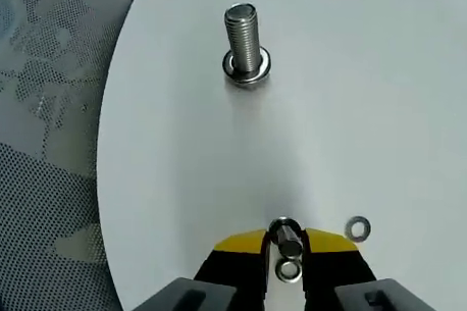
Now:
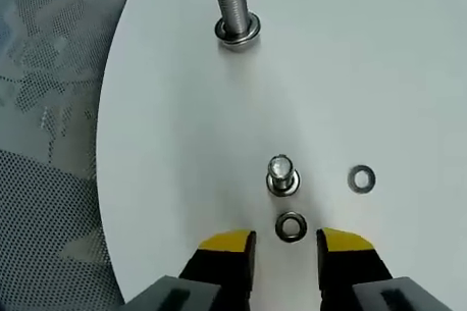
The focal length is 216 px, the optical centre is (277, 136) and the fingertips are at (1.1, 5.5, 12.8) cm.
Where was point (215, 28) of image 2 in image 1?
[223, 61]
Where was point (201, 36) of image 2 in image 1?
[207, 59]
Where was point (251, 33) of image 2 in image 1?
[261, 72]
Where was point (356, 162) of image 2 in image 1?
[353, 212]
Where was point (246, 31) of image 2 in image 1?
[256, 70]
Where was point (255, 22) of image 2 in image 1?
[266, 60]
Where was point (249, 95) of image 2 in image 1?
[255, 138]
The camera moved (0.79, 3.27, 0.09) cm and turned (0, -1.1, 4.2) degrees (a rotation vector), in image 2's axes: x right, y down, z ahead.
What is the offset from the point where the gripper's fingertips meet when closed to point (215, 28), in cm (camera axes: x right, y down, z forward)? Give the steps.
Same point in image 1: (223, 61)
Lens distortion: too large to triangulate
Depth by eye: about 15.4 cm
Right of the camera: about -5.0 cm
Down from the camera: about -8.8 cm
Offset = (right, down, depth) - fingertips = (-5.0, -8.8, 15.4) - (1.1, 5.5, 12.8) = (-6.1, -14.3, 2.6) cm
If I closed now, would that point be between the fingertips? no
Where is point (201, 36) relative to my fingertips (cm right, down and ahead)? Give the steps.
Same point in image 1: (207, 59)
Lens distortion: too large to triangulate
Depth by eye: about 17.4 cm
Right of the camera: about -7.0 cm
Down from the camera: about -9.2 cm
Offset = (right, down, depth) - fingertips = (-7.0, -9.2, 17.4) - (1.1, 5.5, 12.8) = (-8.1, -14.7, 4.6) cm
If I closed now, would that point be between the fingertips? no
